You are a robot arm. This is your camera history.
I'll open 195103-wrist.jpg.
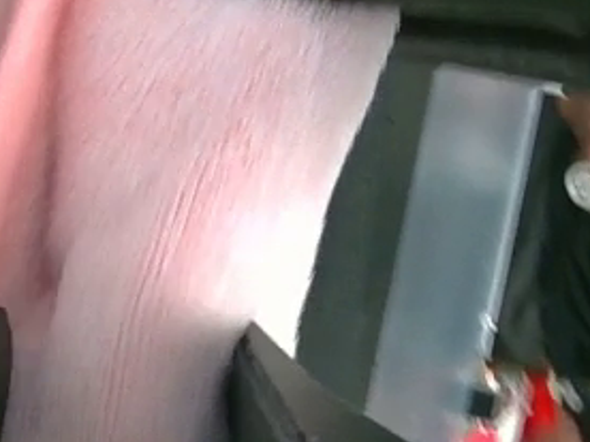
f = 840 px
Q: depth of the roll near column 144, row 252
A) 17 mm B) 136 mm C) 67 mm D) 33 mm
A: B) 136 mm
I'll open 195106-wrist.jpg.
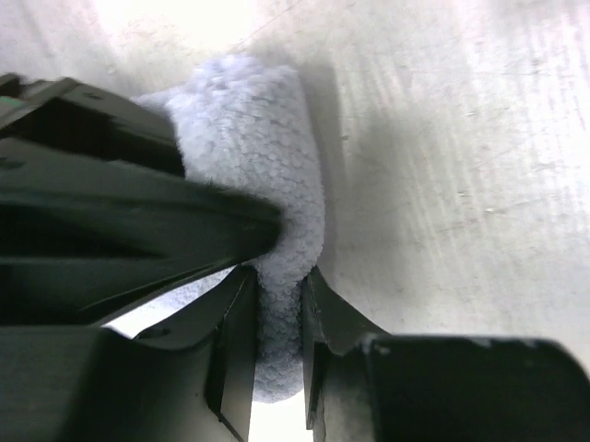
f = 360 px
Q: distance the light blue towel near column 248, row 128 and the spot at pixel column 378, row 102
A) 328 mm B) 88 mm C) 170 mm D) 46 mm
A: D) 46 mm
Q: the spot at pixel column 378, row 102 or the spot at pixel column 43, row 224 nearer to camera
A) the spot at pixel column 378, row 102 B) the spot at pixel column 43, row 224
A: B) the spot at pixel column 43, row 224
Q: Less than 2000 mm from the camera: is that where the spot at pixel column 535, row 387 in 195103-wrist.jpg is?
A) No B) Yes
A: B) Yes
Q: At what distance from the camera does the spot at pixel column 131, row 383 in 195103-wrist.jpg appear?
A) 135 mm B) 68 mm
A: A) 135 mm
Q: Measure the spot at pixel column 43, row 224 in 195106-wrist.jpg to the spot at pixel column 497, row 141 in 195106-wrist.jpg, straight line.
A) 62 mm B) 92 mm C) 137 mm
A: C) 137 mm
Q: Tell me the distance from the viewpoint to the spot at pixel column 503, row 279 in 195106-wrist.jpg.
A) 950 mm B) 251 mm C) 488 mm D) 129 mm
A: D) 129 mm
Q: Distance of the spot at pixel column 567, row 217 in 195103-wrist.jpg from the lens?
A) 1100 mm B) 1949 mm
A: A) 1100 mm
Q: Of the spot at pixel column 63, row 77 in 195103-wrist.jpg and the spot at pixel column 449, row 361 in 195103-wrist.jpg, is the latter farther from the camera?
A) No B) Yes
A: B) Yes
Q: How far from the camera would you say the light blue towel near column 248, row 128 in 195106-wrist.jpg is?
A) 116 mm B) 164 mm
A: A) 116 mm
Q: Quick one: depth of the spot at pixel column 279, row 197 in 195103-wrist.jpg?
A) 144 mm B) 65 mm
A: A) 144 mm
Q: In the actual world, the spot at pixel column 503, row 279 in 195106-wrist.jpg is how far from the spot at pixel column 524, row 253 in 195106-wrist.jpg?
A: 12 mm.
